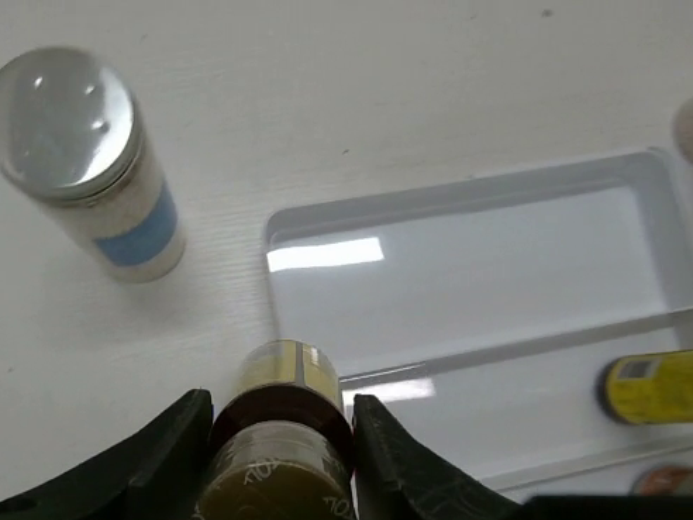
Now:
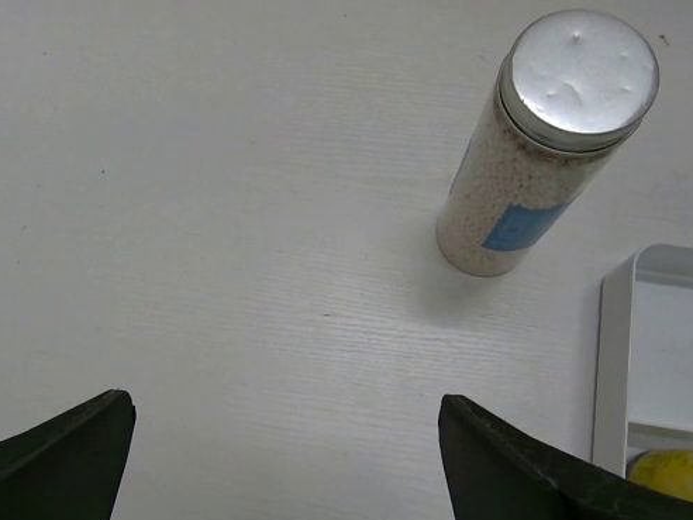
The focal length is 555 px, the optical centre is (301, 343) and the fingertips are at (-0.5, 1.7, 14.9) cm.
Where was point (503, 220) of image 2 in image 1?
[104, 249]
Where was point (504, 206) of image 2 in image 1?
[92, 241]
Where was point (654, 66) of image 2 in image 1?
[126, 91]
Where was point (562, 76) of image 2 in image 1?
[37, 135]
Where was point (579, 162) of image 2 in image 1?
[102, 201]
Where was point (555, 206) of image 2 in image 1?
[136, 226]
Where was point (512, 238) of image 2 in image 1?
[131, 255]
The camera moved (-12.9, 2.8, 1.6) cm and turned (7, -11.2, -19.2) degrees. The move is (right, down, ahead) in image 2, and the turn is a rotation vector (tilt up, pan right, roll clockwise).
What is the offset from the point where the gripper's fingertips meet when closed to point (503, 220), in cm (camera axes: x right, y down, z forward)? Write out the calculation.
Same point in image 1: (104, 249)
Lens distortion: small
With the camera's turn undone = (104, 249) rotated by (-7, 11.2, 19.2) degrees = (248, 281)
Shift in x = 248 - 503 = -255 px
Pixels from centre = 248 - 301 = -53 px
Depth = (focal length * move right - pixels from centre * move ahead) / shift = (555 * (-12.9) - (-53) * 1.6) / (-255) = (-7159.5 - (-84.8)) / (-255) = -7074.7 / (-255) = 27.7 cm
Right of the camera = (x - centre x) * depth / focal length = (503 - 301) * 27.7 / 555 = 10.1 cm
Down from the camera = (y - centre y) * depth / focal length = (220 - 343) * 27.7 / 555 = -6.1 cm
From the fingertips = (right, down, depth) - fingertips = (10.1, -6.1, 27.7) - (-0.5, 1.7, 14.9) = (10.6, -7.8, 12.8) cm
Between the fingers? no
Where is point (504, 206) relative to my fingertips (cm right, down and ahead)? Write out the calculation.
Same point in image 1: (92, 241)
Lens distortion: small
With the camera's turn undone = (92, 241) rotated by (-7, 11.2, 19.2) degrees = (240, 271)
Shift in x = 240 - 504 = -264 px
Pixels from centre = 240 - 301 = -61 px
Depth = (focal length * move right - pixels from centre * move ahead) / shift = (555 * (-12.9) - (-61) * 1.6) / (-264) = (-7159.5 - (-97.6)) / (-264) = -7061.9 / (-264) = 26.7 cm
Right of the camera = (x - centre x) * depth / focal length = (504 - 301) * 26.7 / 555 = 9.8 cm
Down from the camera = (y - centre y) * depth / focal length = (206 - 343) * 26.7 / 555 = -6.6 cm
From the fingertips = (right, down, depth) - fingertips = (9.8, -6.6, 26.7) - (-0.5, 1.7, 14.9) = (10.3, -8.3, 11.8) cm
Between the fingers? no
